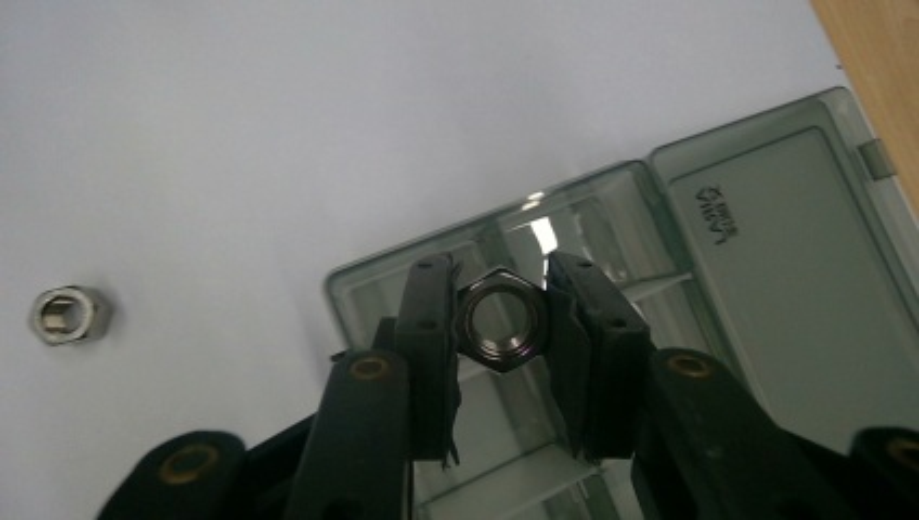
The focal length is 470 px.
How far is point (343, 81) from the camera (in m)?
0.21
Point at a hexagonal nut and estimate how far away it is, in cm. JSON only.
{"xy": [72, 310], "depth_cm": 18.3}
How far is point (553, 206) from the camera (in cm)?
21.7
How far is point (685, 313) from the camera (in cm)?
21.8
